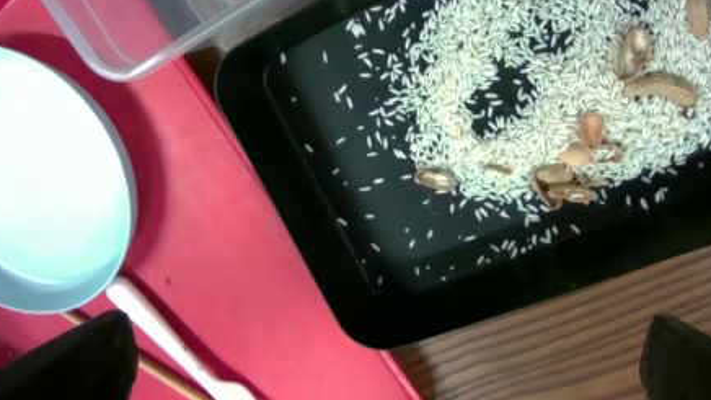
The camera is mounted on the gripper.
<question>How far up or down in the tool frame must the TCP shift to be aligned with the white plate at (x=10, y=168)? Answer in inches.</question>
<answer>Go 3.7in down.</answer>
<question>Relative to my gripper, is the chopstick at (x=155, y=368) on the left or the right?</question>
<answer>left</answer>
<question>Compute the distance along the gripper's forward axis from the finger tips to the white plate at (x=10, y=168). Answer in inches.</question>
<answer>Looks like 9.7in.</answer>
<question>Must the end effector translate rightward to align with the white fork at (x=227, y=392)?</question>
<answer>No</answer>
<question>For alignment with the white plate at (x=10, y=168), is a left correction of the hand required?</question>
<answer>Yes</answer>
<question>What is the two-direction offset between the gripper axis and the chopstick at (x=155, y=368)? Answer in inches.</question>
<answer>You'd move 6.6in left and 9.0in down.</answer>
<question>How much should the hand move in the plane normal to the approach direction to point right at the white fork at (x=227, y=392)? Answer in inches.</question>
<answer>Move 4.5in left and 9.4in down.</answer>
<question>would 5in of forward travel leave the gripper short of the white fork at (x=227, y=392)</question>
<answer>Yes</answer>
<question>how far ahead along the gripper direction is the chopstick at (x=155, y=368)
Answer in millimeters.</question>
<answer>202mm or so.</answer>
